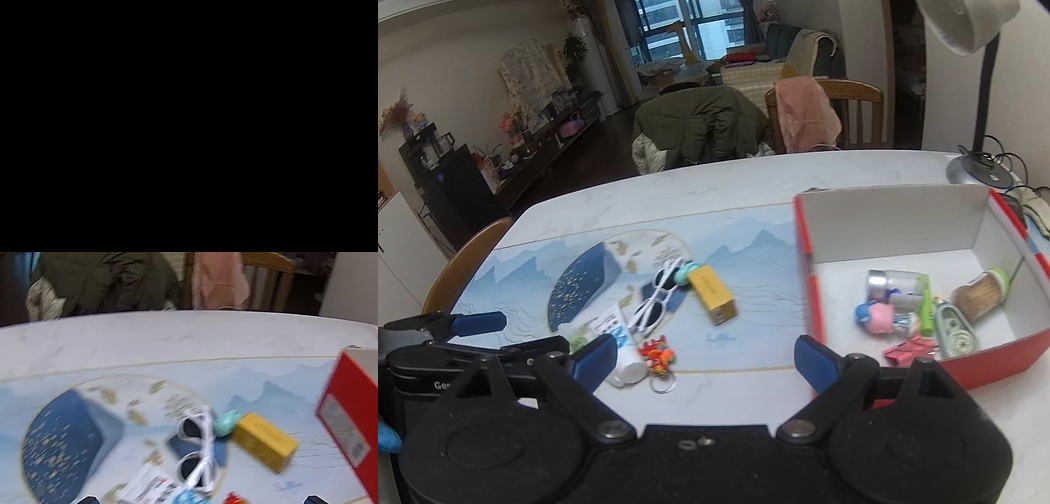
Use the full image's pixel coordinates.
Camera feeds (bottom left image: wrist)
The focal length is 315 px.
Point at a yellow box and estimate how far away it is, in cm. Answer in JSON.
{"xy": [264, 440], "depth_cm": 34.1}
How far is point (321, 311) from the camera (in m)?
1.263
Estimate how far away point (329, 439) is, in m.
0.400
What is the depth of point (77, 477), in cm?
31.3
